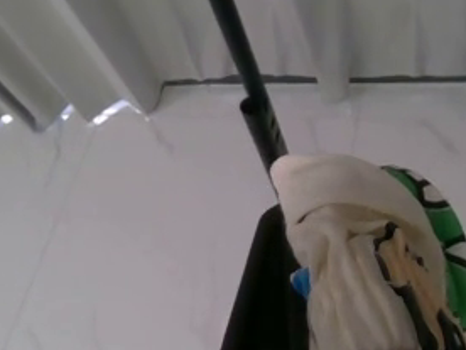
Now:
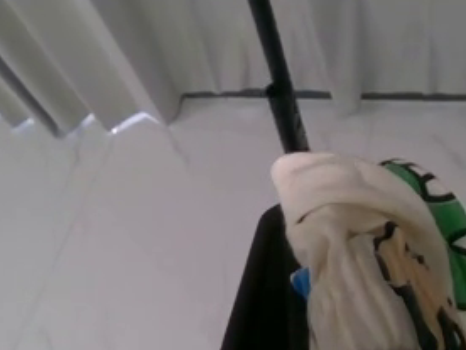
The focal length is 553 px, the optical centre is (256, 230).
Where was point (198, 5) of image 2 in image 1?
out of view
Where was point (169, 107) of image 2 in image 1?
[149, 96]
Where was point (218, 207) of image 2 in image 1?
[204, 200]
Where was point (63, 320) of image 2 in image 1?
[51, 322]
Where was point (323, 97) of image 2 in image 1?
[309, 81]
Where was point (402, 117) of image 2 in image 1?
[390, 101]
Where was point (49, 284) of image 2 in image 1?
[35, 285]
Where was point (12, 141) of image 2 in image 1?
out of view
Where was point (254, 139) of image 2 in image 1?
[238, 128]
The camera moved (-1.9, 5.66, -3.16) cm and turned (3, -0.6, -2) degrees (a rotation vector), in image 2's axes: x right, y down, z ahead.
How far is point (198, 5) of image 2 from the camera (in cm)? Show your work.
Same point in image 1: out of view, so can't triangulate
Depth ≈ 147.2 cm
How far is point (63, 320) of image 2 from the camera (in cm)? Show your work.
Same point in image 1: (51, 322)
Lens distortion: small
With the camera's turn undone = (51, 322) rotated by (-3, 0.6, 2) degrees = (52, 344)
Parallax in y = 344 − 320 = 24 px
Pixels from centre = 344 − 230 = 114 px
Depth = (focal length × move down − pixels from centre × move ahead) / parallax = (553 × 5.66 − 114 × (-3.16)) / 24 = (3129.98 − (-360.24)) / 24 = 3490.22 / 24 = 145.4 cm
